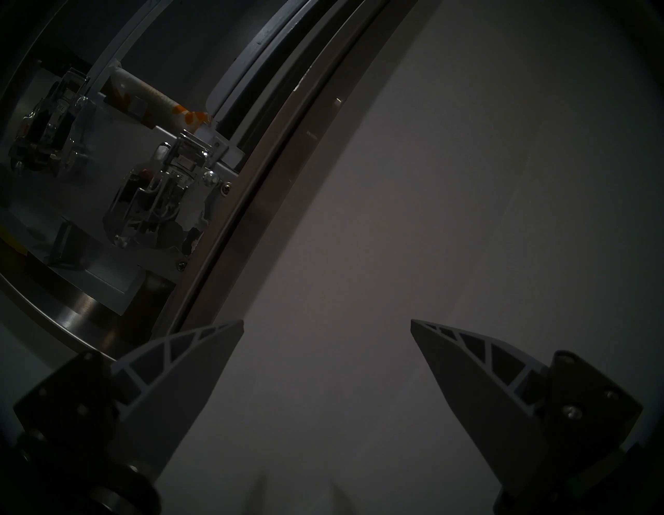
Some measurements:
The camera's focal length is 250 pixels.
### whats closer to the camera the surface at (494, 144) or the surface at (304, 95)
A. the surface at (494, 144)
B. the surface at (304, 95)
B

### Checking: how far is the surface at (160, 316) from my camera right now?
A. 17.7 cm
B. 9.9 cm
A

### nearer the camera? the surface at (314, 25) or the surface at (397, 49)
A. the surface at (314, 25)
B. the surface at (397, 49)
A

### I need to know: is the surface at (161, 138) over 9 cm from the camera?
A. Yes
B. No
A

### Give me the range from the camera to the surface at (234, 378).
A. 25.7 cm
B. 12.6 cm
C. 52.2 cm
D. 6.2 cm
A

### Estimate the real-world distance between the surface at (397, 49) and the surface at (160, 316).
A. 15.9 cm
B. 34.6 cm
B

